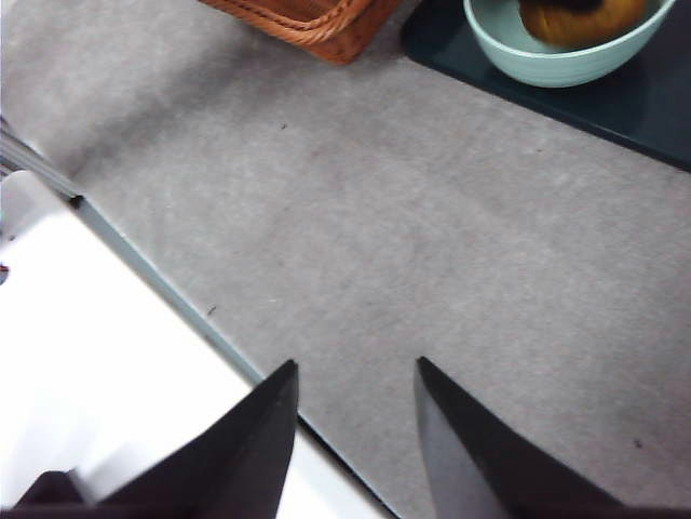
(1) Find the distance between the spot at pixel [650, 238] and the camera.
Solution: 276 mm
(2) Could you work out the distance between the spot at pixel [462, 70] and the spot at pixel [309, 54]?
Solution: 138 mm
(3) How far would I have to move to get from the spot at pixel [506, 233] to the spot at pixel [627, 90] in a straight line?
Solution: 120 mm
